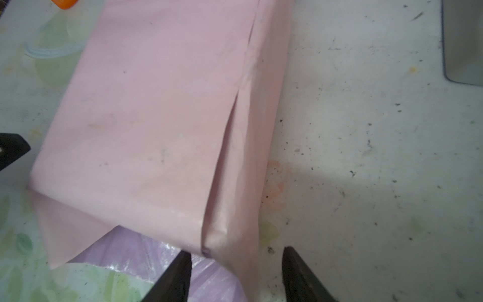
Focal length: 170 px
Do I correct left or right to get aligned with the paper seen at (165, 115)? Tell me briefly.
Left, judging by the image.

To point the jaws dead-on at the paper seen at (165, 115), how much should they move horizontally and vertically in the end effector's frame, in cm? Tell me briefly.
The gripper should go 3.6 cm left and 6.7 cm up.

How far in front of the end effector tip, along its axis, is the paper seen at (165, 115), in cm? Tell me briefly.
Close to 2.8 cm.

